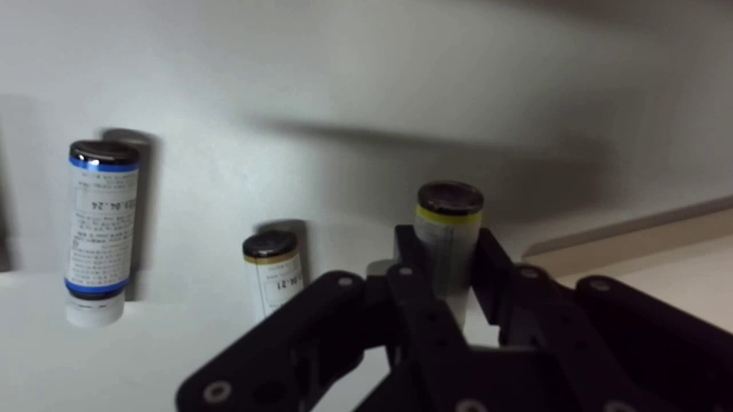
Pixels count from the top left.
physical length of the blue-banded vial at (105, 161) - 8.1 cm.
